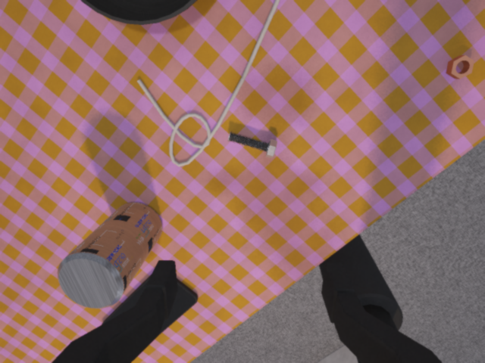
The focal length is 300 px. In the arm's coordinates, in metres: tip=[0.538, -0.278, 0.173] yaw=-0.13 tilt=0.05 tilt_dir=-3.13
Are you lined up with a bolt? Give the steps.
Bolt: at (255, 144)
Where the gripper would land: (260, 148)
Error right in the image ~ -0.006 m
Error up in the image ~ 0.005 m
Image right, in the arm's axes = (cos(yaw), sin(yaw)) = (cos(-0.13), sin(-0.13)) = (0.992, -0.130)
Image up, in the arm's axes = (-sin(yaw), cos(yaw)) = (0.130, 0.992)
Move = error right * image right + error up * image up = -0.006 * (0.992, -0.130) + 0.005 * (0.130, 0.992) = (-0.005, 0.006) m
New position = tip + move = (0.538, -0.278) + (-0.005, 0.006) = (0.533, -0.272) m
Distance to move = sqrt((-0.005)**2 + 0.006**2) = 0.008 m
Lined up (within 0.02 m)? 0.008 < 0.02, so yes
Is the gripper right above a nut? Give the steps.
Nut: at (465, 69)
Where the gripper would land: (260, 148)
Error right in the image ~ 0.204 m
Error up in the image ~ 0.084 m
Image right, in the arm's axes = (cos(yaw), sin(yaw)) = (cos(-0.13), sin(-0.13)) = (0.992, -0.130)
Image up, in the arm's axes = (-sin(yaw), cos(yaw)) = (0.130, 0.992)
Move = error right * image right + error up * image up = 0.204 * (0.992, -0.130) + 0.084 * (0.130, 0.992) = (0.213, 0.057) m
New position = tip + move = (0.538, -0.278) + (0.213, 0.057) = (0.751, -0.221) m
Distance to move = sqrt(0.213**2 + 0.057**2) = 0.220 m
Lined up (within 0.02 m)? 0.220 >= 0.02, so no
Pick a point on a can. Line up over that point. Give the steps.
Can: at (110, 256)
Where the gripper would land: (260, 148)
Error right in the image ~ -0.139 m
Error up in the image ~ -0.085 m
Image right, in the arm's axes = (cos(yaw), sin(yaw)) = (cos(-0.13), sin(-0.13)) = (0.992, -0.130)
Image up, in the arm's axes = (-sin(yaw), cos(yaw)) = (0.130, 0.992)
Move = error right * image right + error up * image up = -0.139 * (0.992, -0.130) + (-0.085) * (0.130, 0.992) = (-0.149, -0.066) m
New position = tip + move = (0.538, -0.278) + (-0.149, -0.066) = (0.389, -0.344) m
Distance to move = sqrt((-0.149)**2 + (-0.066)**2) = 0.163 m
Lined up to begin with (within 0.02 m)? 0.163 >= 0.02, so no
